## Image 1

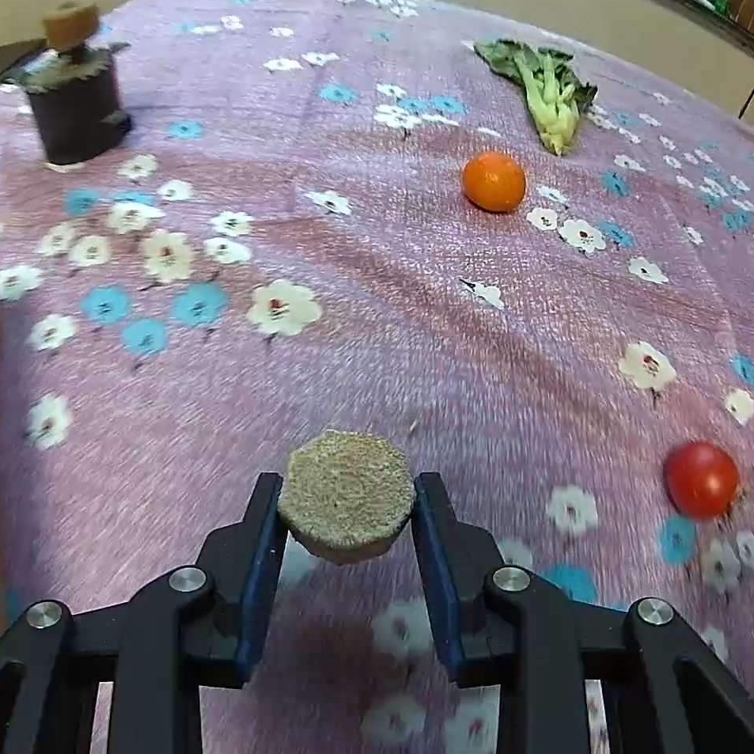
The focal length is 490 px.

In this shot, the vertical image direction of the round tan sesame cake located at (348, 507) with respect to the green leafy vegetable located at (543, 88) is down.
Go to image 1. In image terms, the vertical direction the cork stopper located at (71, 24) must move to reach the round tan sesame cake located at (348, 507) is down.
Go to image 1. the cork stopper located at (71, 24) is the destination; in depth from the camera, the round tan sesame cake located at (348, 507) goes farther
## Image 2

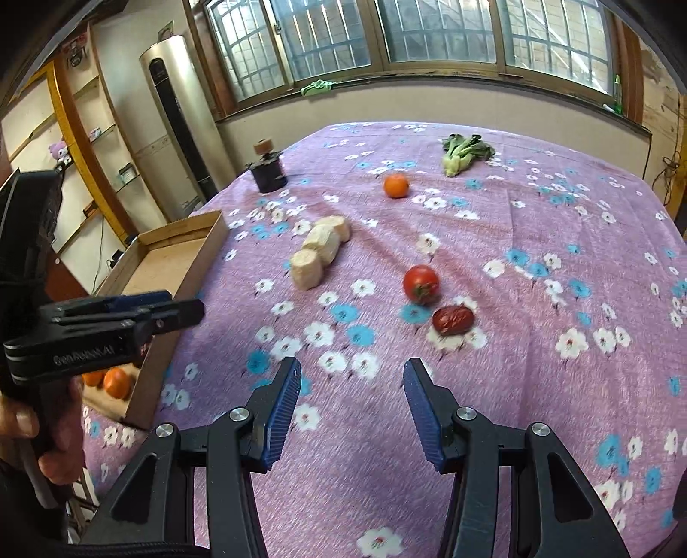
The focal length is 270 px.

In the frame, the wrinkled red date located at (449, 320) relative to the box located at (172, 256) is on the right.
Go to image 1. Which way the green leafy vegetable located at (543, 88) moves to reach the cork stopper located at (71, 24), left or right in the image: left.
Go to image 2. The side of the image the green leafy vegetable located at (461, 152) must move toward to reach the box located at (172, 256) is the left.
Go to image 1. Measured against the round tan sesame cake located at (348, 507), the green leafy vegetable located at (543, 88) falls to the right in the image.
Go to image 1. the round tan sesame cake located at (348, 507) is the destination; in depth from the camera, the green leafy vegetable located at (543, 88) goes closer
